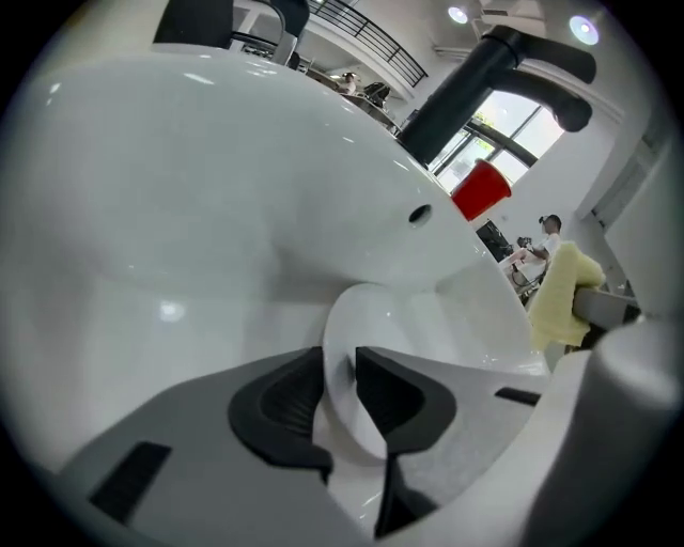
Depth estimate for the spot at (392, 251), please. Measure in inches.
Around 5.4 in.

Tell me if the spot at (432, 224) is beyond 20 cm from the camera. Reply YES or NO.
NO.

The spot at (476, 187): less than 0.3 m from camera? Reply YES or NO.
YES.

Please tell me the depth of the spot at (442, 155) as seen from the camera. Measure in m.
The spot at (442, 155) sits about 3.339 m away.

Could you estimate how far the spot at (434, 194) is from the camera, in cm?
About 10.8 cm.

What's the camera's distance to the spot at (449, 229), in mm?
Depth: 143 mm.

